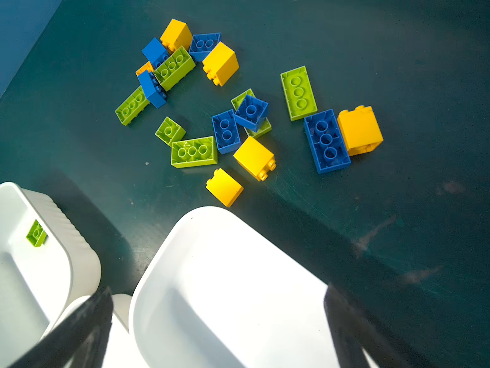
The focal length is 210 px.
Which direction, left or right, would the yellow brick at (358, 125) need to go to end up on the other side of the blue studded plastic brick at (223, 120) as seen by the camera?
Left
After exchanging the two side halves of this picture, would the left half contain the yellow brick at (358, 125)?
Yes
